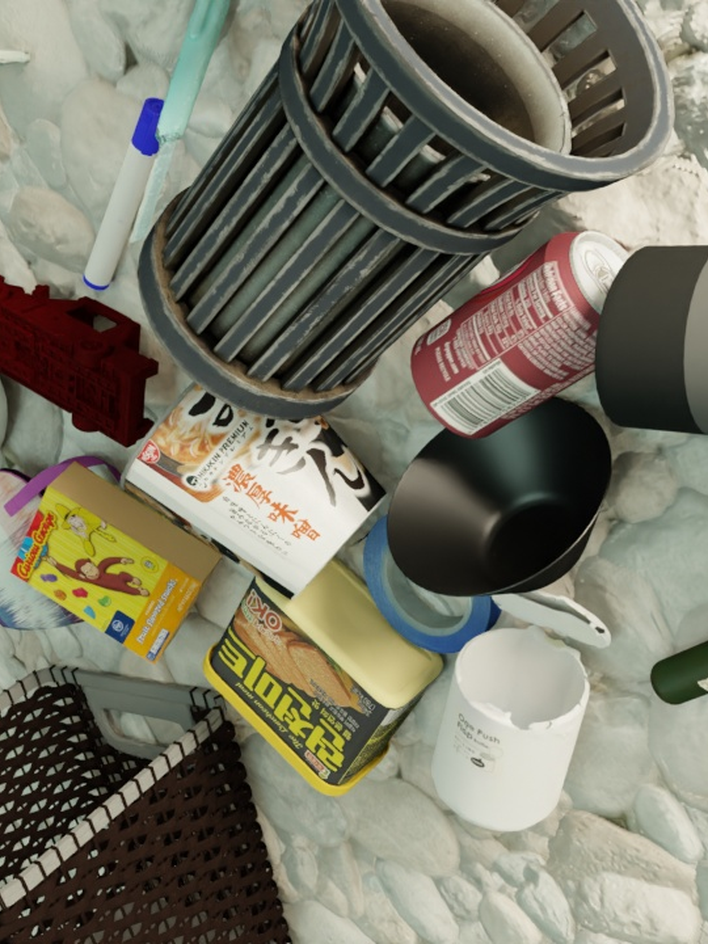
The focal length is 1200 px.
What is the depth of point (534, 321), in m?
0.558
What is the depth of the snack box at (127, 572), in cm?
86.5
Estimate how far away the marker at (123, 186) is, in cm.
76.8
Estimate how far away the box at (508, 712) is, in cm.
67.3
